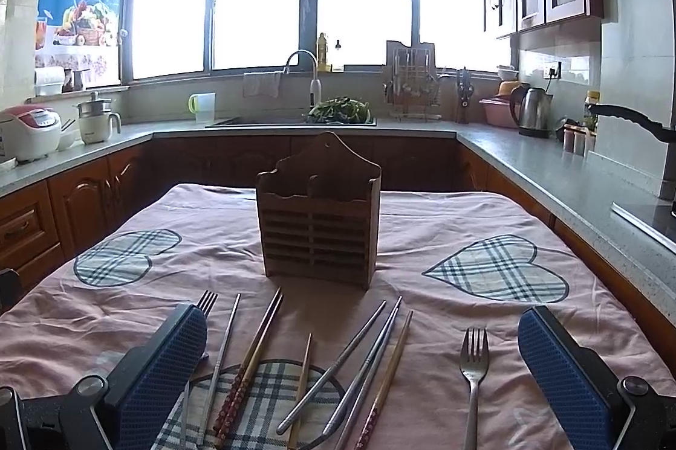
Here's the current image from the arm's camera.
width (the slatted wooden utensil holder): 6 inches
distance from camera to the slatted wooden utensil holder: 18 inches
